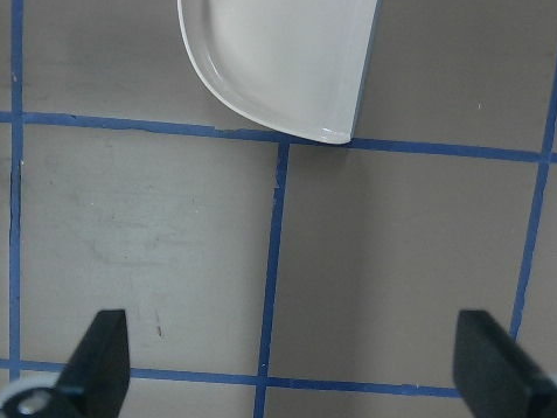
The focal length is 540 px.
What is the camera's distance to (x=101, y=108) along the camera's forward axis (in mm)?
468

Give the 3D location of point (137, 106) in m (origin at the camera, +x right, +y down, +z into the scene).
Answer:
(-0.125, -0.091, 0.471)

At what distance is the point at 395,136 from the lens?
0.496 metres

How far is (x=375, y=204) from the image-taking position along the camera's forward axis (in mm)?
502

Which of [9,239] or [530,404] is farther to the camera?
[9,239]

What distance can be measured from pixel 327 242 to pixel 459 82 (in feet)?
0.615

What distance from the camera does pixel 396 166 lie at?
1.638ft

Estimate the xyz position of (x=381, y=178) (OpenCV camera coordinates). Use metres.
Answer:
(0.094, -0.028, 0.499)

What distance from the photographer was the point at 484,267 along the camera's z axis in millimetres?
519

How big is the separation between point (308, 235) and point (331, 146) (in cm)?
8.3

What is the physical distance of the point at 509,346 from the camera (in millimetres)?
121

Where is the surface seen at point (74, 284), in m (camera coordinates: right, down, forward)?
(-0.187, 0.069, 0.485)

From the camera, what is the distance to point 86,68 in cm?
46.2

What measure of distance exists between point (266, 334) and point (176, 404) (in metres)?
0.108

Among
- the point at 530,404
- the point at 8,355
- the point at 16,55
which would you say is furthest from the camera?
the point at 8,355

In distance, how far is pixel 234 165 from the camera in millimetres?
486

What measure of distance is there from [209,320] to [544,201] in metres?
0.331

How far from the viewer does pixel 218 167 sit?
0.485 meters

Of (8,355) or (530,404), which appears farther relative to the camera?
(8,355)

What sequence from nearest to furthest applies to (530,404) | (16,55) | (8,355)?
(530,404)
(16,55)
(8,355)

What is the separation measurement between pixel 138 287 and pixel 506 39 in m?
0.403

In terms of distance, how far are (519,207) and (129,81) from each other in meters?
0.375
